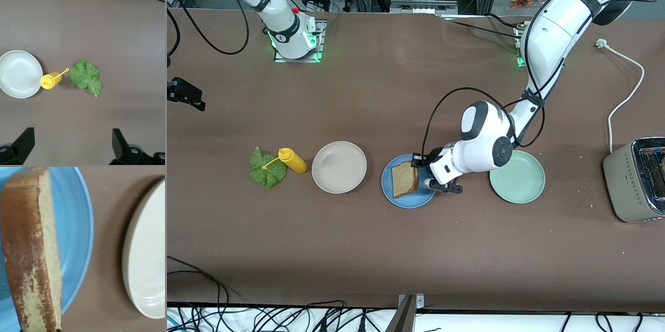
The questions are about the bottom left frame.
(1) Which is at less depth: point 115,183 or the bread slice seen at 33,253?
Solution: the bread slice seen at 33,253
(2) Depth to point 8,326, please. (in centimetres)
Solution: 27.0 centimetres
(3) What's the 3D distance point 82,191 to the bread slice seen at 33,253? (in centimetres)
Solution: 16.8 centimetres
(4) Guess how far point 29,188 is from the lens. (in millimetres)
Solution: 128 millimetres
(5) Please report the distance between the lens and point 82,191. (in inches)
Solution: 11.0 inches
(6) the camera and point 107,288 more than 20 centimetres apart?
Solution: yes
